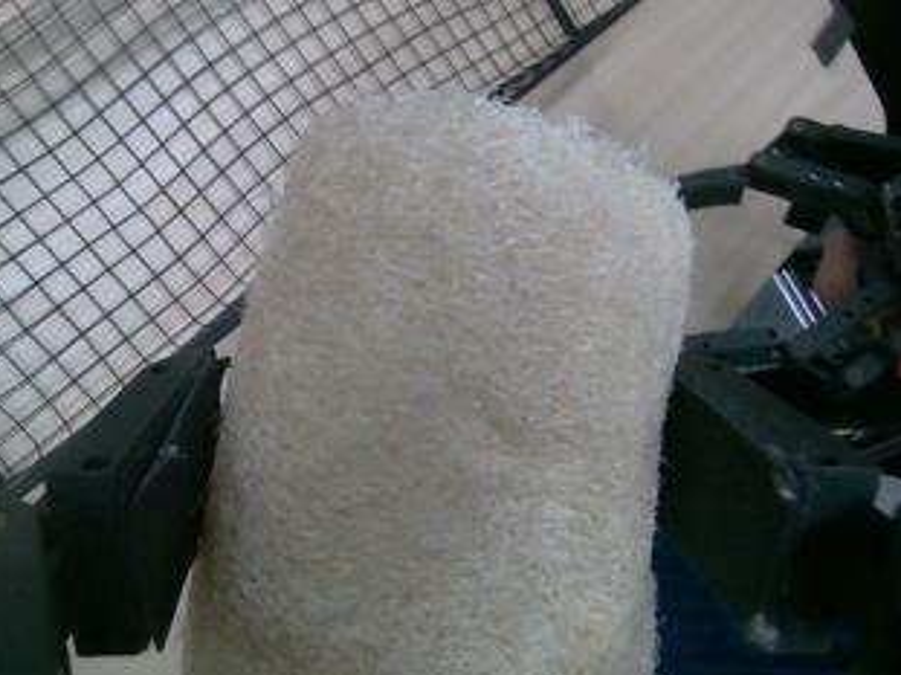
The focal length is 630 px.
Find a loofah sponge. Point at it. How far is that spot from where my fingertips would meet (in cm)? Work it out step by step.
Where the fingertips would meet: at (421, 389), depth ≈ 11.4 cm
Loofah sponge: at (424, 557), depth ≈ 7.2 cm
Forward = object depth - fingertip depth = 7.2 - 11.4 = -4.2 cm
Right of the fingertips ≈ -0.3 cm
Down from the fingertips ≈ 1.7 cm
Distance = sqrt(forward^2 + right^2 + down^2) = sqrt((-4.2)^2 + (-0.3)^2 + 1.7^2) = 4.5 cm
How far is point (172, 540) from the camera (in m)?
0.076
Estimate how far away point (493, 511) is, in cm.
7.2
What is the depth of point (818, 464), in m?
0.066
